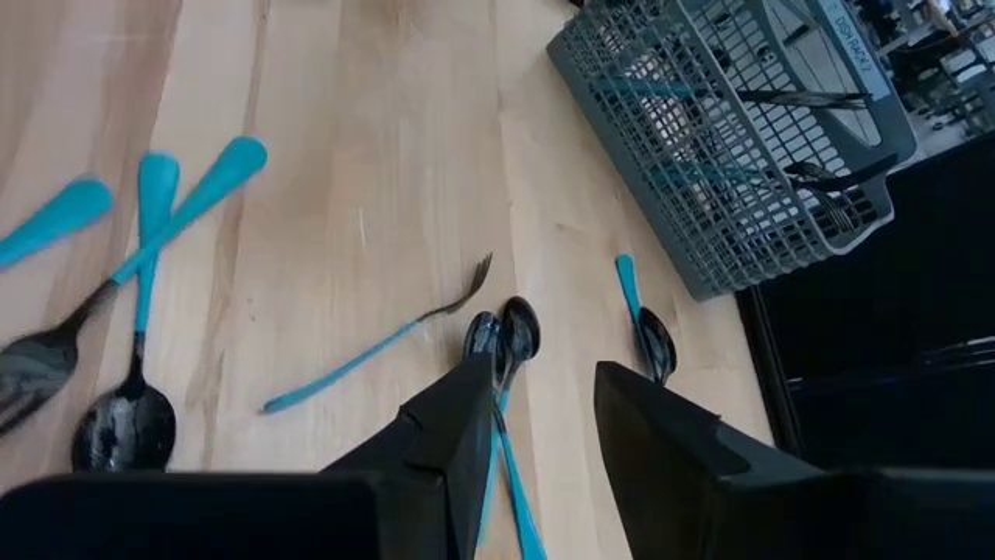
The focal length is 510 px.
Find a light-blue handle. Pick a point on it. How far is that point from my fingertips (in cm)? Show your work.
Where the fingertips would meet: at (550, 369), depth ~ 10.9 cm
Light-blue handle: at (240, 162), depth ~ 28.4 cm
Forward = object depth - fingertip depth = 28.4 - 10.9 = 17.5 cm
Right of the fingertips ~ -15.9 cm
Down from the fingertips ~ -8.7 cm
Distance = sqrt(forward**2 + right**2 + down**2) = sqrt(17.5**2 + (-15.9)**2 + (-8.7)**2) = 25.2 cm
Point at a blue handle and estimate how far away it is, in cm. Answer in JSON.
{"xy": [157, 168], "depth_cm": 25.7}
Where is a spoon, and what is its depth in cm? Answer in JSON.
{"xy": [126, 433], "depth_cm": 20.2}
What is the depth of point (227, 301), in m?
0.256
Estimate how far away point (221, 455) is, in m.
0.230
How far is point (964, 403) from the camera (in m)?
1.085
